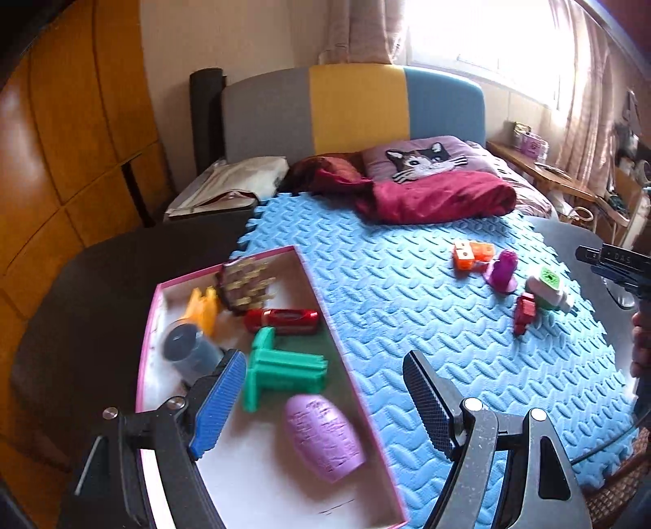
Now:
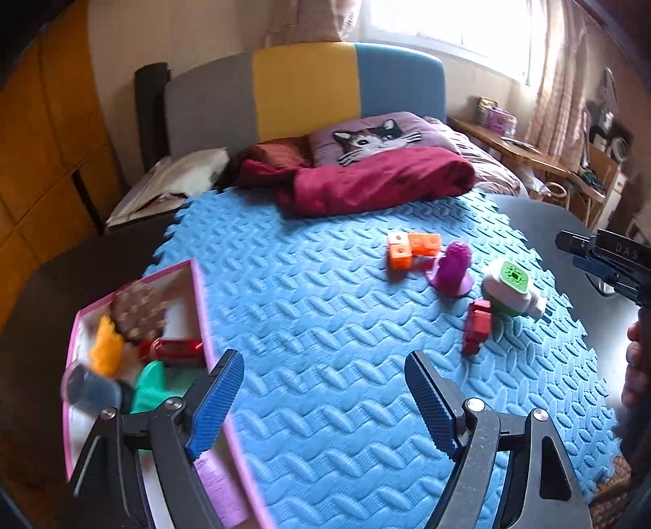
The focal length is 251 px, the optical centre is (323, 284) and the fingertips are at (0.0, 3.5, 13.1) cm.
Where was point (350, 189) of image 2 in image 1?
[420, 203]
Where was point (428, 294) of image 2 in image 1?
[485, 289]
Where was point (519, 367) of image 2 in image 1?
[554, 349]
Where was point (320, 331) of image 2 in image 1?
[409, 311]
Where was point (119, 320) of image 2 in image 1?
[228, 288]
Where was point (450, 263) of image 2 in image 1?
[502, 266]
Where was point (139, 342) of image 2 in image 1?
[245, 311]
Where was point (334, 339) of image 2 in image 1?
[421, 317]
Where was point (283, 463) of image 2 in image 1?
[387, 414]
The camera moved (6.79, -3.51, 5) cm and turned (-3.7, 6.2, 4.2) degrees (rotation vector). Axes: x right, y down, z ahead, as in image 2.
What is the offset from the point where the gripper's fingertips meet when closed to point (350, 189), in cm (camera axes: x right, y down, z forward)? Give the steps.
Match in image 1: (420, 203)
Lens distortion: too large to triangulate
Estimated depth ≈ 32.7 cm
Right of the camera ≈ 3.8 cm
Down from the camera ≈ -13.1 cm
From the fingertips = (right, down, depth) - fingertips = (3.8, -13.1, 32.7) - (0.0, 3.5, 13.1) = (3.8, -16.6, 19.6) cm
Is that point where the fingertips would close? no
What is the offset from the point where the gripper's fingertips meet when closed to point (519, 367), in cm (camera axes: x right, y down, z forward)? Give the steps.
Match in image 1: (554, 349)
Lens distortion: too large to triangulate
Estimated depth ≈ 17.4 cm
Right of the camera ≈ 18.7 cm
Down from the camera ≈ 8.0 cm
From the fingertips = (right, down, depth) - fingertips = (18.7, 8.0, 17.4) - (0.0, 3.5, 13.1) = (18.7, 4.5, 4.3) cm
Is that point where the fingertips would close? no
